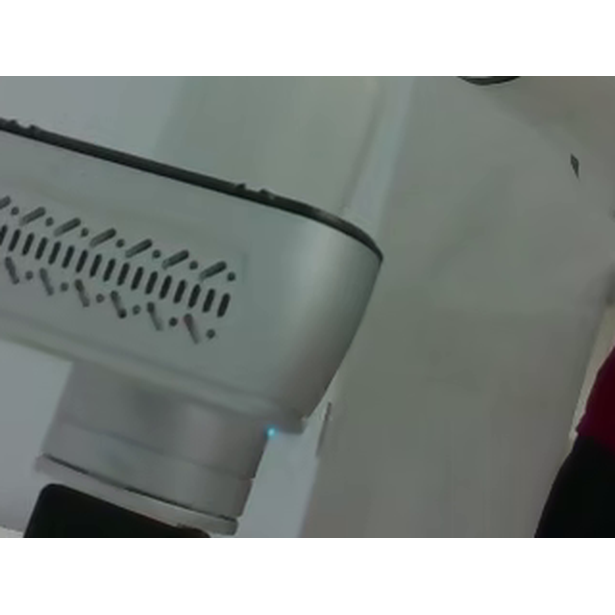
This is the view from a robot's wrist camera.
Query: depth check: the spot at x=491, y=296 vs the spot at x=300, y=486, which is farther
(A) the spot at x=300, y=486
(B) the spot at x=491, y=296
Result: (B)
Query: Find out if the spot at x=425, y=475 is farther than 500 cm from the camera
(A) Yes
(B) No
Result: (B)
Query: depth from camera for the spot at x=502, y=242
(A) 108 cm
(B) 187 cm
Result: (B)
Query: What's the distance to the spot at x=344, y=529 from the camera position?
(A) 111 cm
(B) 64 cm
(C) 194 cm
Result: (C)
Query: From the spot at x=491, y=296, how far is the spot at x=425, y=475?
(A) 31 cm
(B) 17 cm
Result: (A)
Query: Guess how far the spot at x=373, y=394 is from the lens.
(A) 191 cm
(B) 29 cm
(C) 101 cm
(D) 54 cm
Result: (A)
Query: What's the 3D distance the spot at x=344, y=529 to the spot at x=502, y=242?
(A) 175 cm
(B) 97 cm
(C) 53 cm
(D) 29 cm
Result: (C)
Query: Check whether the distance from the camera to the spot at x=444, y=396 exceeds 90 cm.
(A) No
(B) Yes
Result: (B)
